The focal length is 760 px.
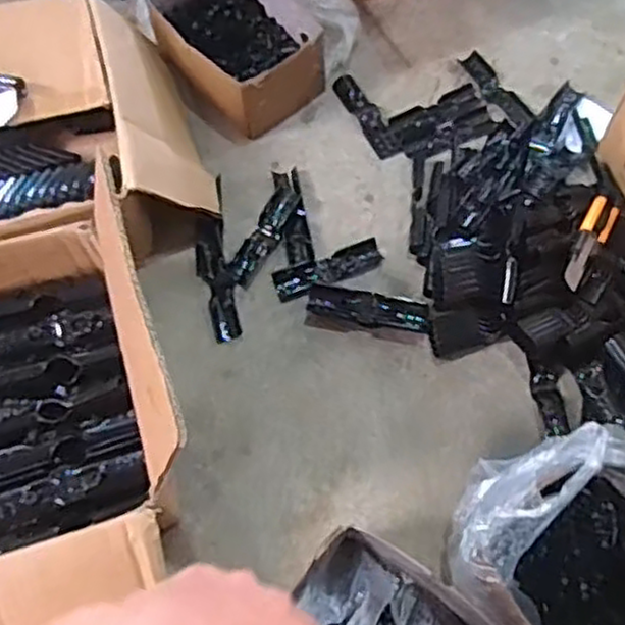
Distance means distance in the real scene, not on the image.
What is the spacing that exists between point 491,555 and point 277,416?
0.911 ft

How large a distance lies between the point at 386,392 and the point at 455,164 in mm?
297

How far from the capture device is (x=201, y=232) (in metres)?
0.901

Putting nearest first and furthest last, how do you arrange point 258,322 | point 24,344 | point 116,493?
point 116,493 → point 24,344 → point 258,322

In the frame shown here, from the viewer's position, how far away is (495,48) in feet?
3.327

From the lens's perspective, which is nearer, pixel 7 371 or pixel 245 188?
pixel 7 371

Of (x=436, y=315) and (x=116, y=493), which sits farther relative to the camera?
(x=436, y=315)

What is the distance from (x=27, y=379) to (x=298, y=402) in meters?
0.269

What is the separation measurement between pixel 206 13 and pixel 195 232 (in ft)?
1.010

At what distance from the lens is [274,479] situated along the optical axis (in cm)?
79.5

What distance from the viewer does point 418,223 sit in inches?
34.85

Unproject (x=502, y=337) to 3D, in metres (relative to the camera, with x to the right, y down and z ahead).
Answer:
(0.215, 0.029, 0.834)

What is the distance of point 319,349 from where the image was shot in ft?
2.786

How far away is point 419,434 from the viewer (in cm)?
80.0

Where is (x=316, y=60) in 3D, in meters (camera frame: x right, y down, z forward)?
(0.008, -0.313, 0.945)

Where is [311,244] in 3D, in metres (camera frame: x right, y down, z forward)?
(0.002, -0.080, 0.896)

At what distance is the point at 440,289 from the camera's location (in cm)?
82.3

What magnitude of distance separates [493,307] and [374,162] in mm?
253

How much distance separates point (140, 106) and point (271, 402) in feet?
1.189

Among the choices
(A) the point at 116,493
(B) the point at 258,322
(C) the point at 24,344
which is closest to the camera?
(A) the point at 116,493

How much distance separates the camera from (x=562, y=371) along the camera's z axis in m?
0.816

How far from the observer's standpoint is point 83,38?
0.870 metres
